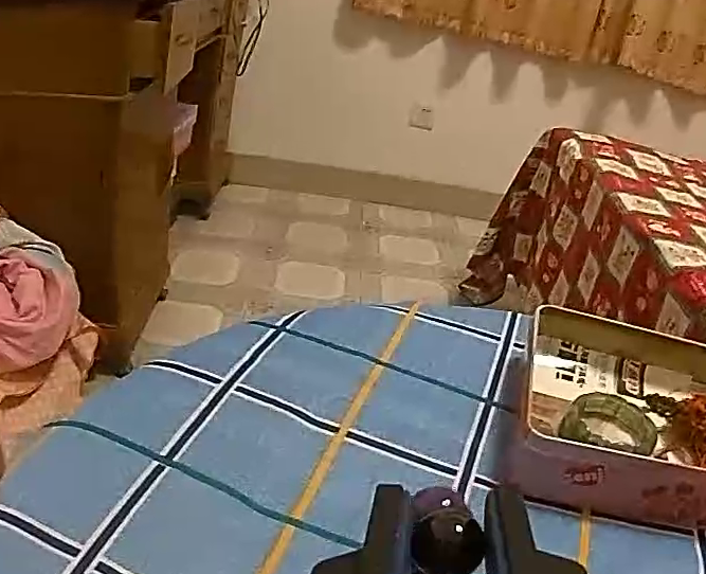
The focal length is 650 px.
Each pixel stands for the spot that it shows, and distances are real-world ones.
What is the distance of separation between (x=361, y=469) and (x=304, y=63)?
202.2 centimetres

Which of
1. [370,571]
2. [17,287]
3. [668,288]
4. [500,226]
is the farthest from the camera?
[500,226]

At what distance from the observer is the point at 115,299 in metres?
1.254

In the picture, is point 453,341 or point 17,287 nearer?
point 453,341

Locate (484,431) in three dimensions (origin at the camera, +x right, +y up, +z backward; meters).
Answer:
(0.086, -0.095, -0.416)

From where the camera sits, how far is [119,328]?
1.281 metres

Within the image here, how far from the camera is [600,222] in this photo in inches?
40.77

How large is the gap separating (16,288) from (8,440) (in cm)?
26.2

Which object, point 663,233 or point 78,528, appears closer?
point 78,528

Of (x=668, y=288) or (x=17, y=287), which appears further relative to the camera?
(x=17, y=287)

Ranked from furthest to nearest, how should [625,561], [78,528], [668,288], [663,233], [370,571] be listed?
[663,233] → [668,288] → [625,561] → [78,528] → [370,571]

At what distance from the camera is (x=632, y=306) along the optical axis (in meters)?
0.883

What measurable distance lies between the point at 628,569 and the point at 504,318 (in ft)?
0.846

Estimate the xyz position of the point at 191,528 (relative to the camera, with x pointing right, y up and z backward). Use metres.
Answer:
(-0.085, -0.120, -0.307)

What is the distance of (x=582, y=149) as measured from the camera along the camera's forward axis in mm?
1246

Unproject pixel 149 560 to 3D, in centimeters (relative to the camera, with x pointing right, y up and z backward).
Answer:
(-10.2, -12.9, -28.5)

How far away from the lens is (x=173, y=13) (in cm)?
104.7

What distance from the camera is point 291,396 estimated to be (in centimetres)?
41.1

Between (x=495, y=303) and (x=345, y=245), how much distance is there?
1.772 feet

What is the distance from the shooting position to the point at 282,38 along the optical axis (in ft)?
7.014

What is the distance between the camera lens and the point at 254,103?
7.396ft

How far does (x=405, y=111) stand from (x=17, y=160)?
4.797ft

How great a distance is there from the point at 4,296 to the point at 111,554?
0.912m
